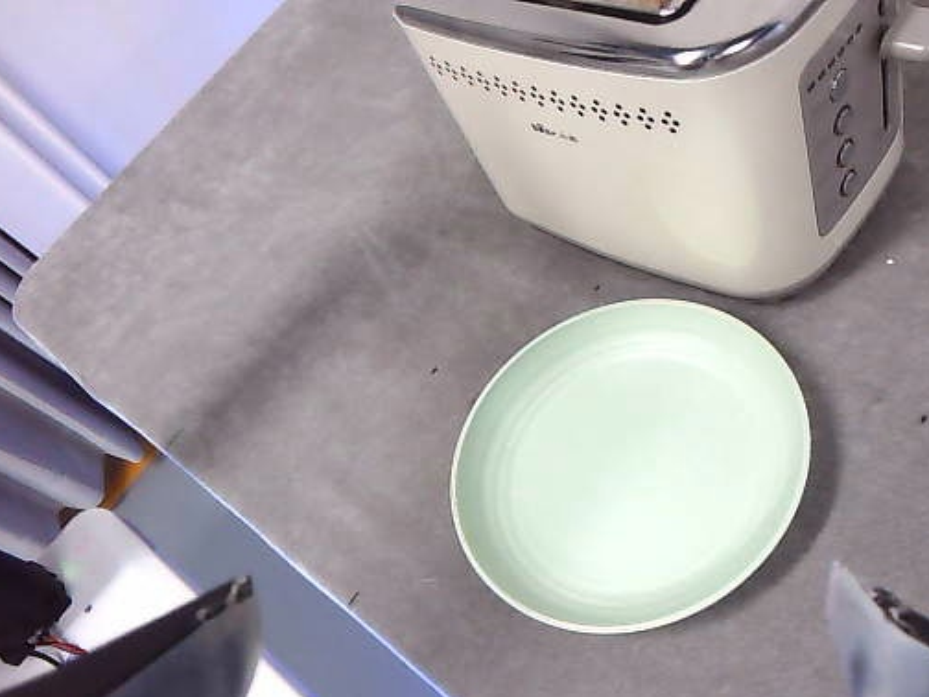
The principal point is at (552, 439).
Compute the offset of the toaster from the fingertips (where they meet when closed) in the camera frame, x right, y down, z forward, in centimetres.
[7.1, -15.9, 23.9]
